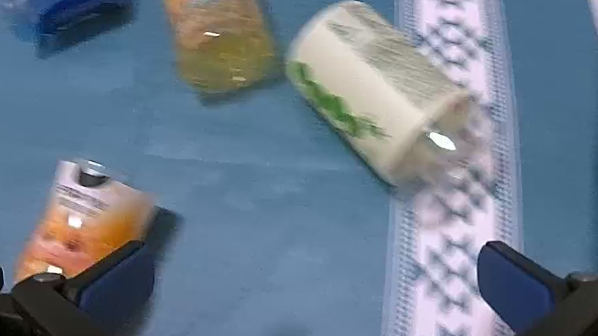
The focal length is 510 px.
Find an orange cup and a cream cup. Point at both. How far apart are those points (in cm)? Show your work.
Orange cup: pixel (83, 222), depth ≈ 23.2 cm
Cream cup: pixel (374, 90), depth ≈ 24.6 cm
Difference across the image ≈ 15.9 cm
Depth difference = 24.6 − 23.2 = 1.4 cm
Straight-line distance = √(difference across the image² + depth difference²) = √(15.9² + 1.4²) = 16.0 cm
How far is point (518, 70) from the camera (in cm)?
31.0
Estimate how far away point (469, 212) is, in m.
0.274
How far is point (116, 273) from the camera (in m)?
0.103
